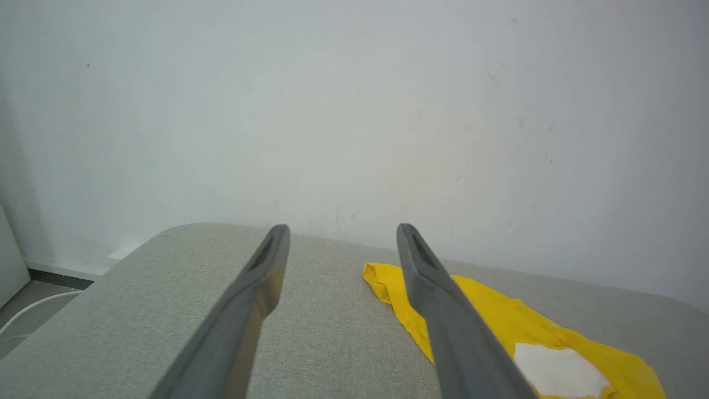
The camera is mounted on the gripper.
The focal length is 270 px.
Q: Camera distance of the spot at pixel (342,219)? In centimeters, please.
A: 62.0 cm
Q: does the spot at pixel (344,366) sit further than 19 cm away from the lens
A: yes
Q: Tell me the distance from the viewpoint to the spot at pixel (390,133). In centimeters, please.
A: 54.0 cm
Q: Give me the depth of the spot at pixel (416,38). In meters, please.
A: 0.474 m
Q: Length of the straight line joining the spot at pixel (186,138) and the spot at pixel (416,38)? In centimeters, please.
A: 48.4 cm
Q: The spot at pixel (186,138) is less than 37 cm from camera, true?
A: no
